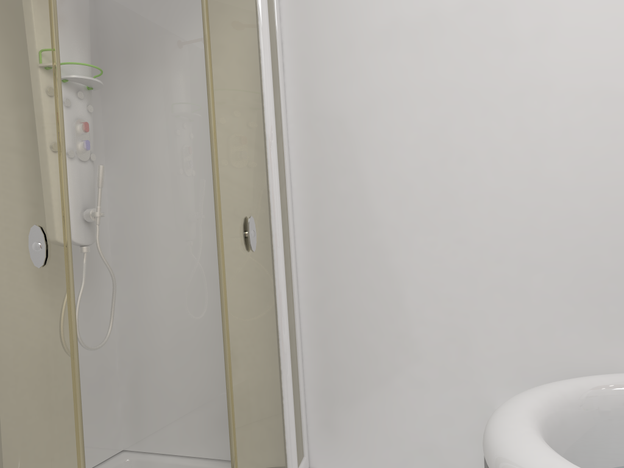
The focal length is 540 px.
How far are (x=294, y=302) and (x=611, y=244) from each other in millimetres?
1052

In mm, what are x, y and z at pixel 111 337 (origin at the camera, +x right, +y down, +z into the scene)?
(-849, 438, 2291)

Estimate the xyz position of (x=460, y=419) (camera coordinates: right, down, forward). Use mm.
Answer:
(500, 625, 1820)

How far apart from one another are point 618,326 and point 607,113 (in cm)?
65

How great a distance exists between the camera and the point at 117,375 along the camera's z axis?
2308 millimetres

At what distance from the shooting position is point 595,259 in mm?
1667

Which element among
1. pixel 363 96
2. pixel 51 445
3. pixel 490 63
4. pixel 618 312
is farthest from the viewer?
pixel 363 96

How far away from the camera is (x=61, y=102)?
1.38m

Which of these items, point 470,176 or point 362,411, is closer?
point 470,176

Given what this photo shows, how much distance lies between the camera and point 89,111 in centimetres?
199

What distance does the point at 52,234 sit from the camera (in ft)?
4.50

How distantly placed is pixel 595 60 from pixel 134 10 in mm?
1762

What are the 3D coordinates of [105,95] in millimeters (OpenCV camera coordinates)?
(-886, -594, 2315)

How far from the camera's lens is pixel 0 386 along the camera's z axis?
1369mm

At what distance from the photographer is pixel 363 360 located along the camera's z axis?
194 cm

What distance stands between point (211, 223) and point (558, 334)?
1.30 meters

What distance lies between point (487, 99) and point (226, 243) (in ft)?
3.18

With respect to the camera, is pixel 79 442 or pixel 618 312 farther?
pixel 618 312

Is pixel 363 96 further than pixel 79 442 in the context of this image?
Yes

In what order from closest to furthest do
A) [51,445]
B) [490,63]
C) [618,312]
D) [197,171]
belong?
[51,445]
[618,312]
[490,63]
[197,171]

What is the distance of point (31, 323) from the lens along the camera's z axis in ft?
4.49

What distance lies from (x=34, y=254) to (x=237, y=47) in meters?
0.83

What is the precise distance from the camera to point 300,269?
6.62ft
